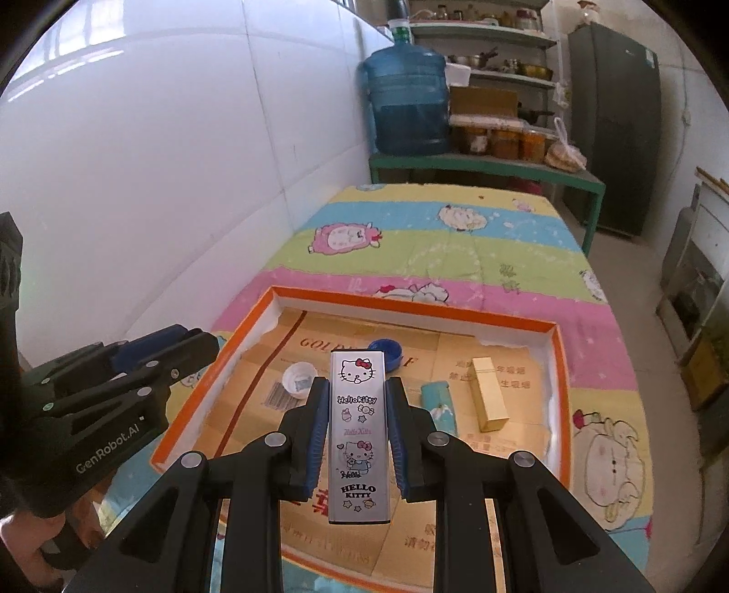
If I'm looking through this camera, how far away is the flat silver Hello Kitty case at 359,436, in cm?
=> Along the camera's viewing axis, the flat silver Hello Kitty case at 359,436 is 10.6 cm out.
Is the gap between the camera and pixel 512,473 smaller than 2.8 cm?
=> no
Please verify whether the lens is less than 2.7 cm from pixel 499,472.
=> no
